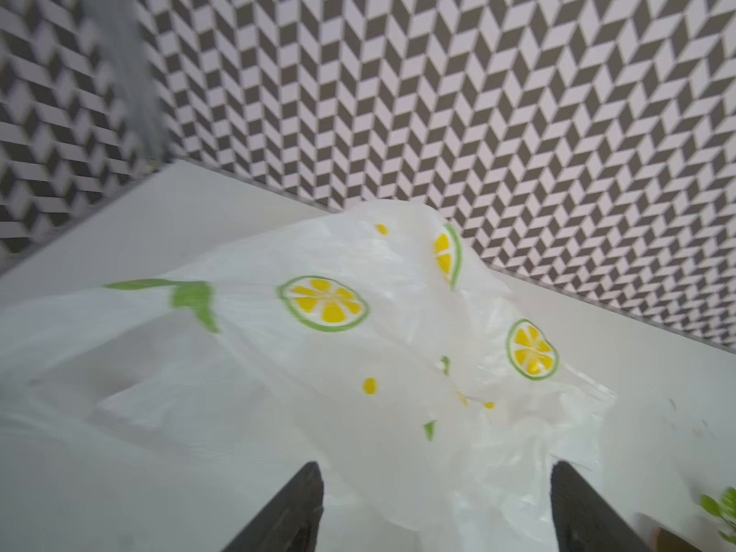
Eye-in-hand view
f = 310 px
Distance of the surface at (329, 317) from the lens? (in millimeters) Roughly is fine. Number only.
234
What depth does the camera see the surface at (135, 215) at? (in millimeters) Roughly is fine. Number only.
444
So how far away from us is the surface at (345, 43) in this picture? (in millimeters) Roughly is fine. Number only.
390
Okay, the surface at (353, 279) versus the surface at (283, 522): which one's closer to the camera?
surface at (283, 522)
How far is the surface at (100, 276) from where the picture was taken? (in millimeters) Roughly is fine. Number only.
378
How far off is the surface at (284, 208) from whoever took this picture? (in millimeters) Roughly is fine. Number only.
510
